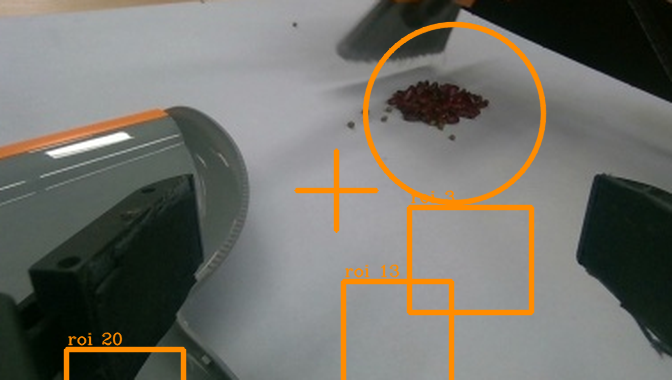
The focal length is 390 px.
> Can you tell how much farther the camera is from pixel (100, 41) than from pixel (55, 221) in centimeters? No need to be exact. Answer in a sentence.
Along the optical axis, pixel (100, 41) is offset behind pixel (55, 221) by 13 cm.
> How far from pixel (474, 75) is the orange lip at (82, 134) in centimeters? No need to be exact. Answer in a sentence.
distance from the orange lip at (82, 134) to pixel (474, 75) is roughly 36 cm
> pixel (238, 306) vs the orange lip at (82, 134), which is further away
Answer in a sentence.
Out of pixel (238, 306) and the orange lip at (82, 134), the one further from the camera is the orange lip at (82, 134).
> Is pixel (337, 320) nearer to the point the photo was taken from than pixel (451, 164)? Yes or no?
Yes
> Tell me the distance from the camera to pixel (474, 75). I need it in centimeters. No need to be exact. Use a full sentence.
The distance between the camera and pixel (474, 75) comes out to 41 cm.
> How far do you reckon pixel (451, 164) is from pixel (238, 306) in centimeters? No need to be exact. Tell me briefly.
From pixel (451, 164) to pixel (238, 306) it is 18 cm.
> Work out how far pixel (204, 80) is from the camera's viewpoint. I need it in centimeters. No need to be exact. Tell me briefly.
The camera is separated from pixel (204, 80) by 29 cm.
